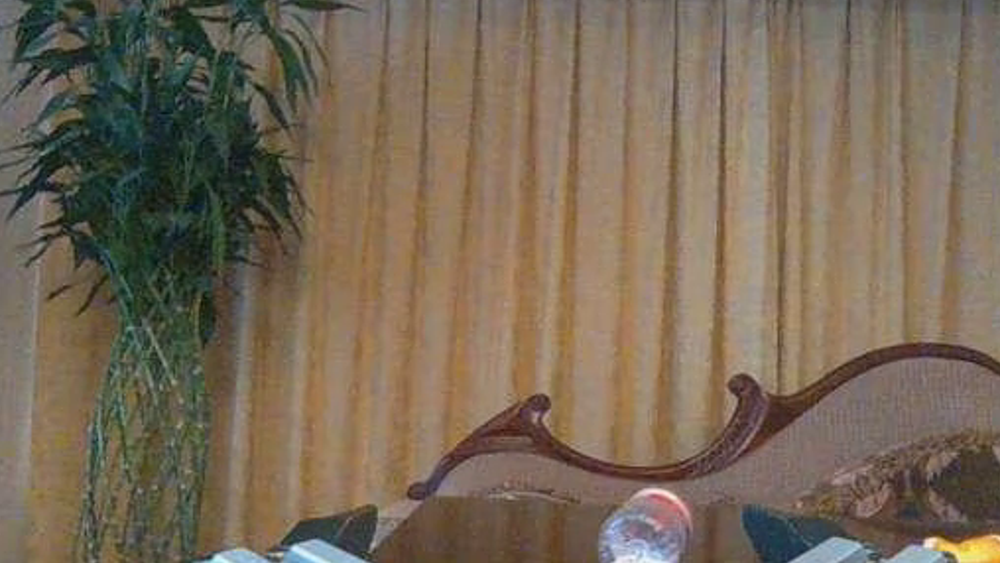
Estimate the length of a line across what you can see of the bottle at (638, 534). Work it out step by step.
True span ≈ 6.3 cm
Edge pixels: (607, 519), (681, 556)
Apparent span = √((681 - 607)² + (556 - 519)²) = 83 px
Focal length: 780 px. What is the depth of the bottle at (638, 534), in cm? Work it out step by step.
Distance from the camera = focal length × true span / apparent span = 780 × 6.3 / 83 = 59.2 cm
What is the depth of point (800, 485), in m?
2.021
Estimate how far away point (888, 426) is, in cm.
203.5
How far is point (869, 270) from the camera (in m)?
2.682
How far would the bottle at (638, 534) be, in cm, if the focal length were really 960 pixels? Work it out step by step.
Distance from the camera = focal length × true span / apparent span = 960 × 6.3 / 83 = 72.9 cm
